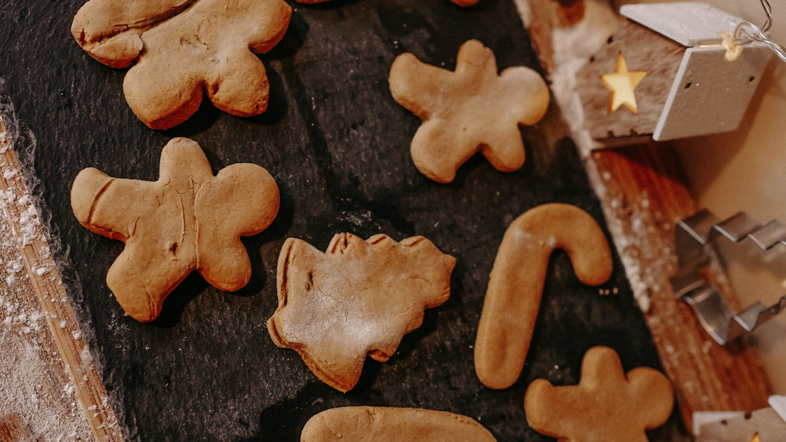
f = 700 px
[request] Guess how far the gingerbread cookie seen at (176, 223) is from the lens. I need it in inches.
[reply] I'd estimate 12.9 inches.
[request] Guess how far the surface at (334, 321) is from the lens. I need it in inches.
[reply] I'd estimate 13.4 inches.
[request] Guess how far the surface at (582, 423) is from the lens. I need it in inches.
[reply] I'd estimate 14.6 inches.
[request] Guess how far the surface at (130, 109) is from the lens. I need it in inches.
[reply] I'd estimate 13.7 inches.
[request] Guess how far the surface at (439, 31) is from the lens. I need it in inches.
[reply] I'd estimate 15.5 inches.
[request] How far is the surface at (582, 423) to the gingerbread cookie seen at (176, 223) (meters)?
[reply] Close to 0.233 meters.
